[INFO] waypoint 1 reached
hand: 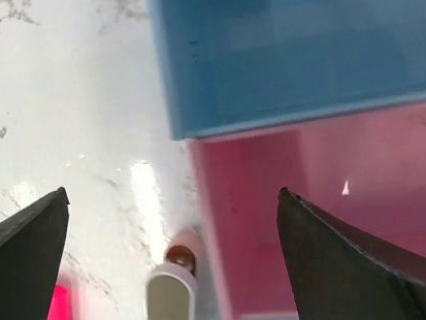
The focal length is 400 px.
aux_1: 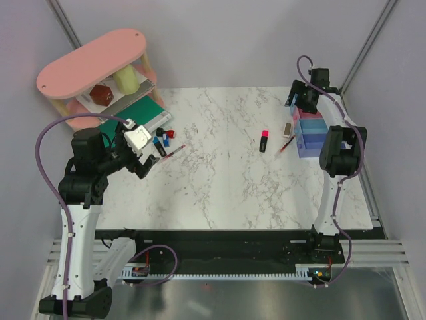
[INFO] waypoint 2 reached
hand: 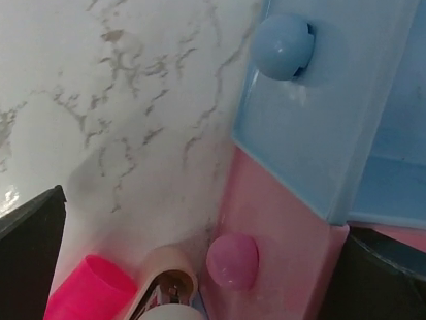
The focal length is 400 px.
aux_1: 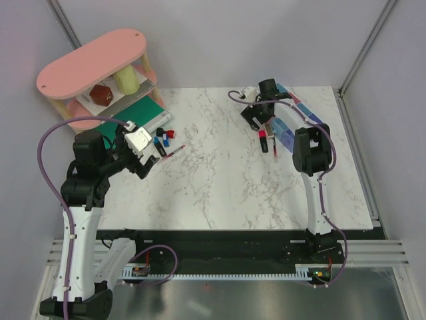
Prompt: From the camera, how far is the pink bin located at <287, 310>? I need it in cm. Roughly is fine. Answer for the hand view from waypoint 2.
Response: About 12 centimetres.

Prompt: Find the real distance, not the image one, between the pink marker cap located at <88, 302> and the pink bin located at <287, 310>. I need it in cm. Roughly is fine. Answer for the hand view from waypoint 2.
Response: Roughly 8 centimetres in a straight line.

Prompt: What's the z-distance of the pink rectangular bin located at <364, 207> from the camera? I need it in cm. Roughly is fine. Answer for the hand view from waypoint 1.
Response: About 22 centimetres.

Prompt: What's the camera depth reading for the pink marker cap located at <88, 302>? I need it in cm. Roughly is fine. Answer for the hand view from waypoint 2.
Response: Depth: 15 centimetres.

